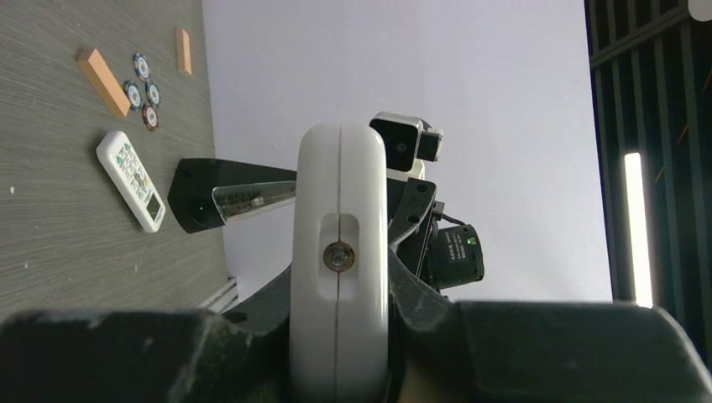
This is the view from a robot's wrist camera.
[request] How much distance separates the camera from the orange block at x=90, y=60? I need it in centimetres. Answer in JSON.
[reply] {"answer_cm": 38.1}
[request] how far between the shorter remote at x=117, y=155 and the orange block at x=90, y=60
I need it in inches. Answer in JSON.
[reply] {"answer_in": 4.0}
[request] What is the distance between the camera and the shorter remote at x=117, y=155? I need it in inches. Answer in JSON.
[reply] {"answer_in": 15.7}
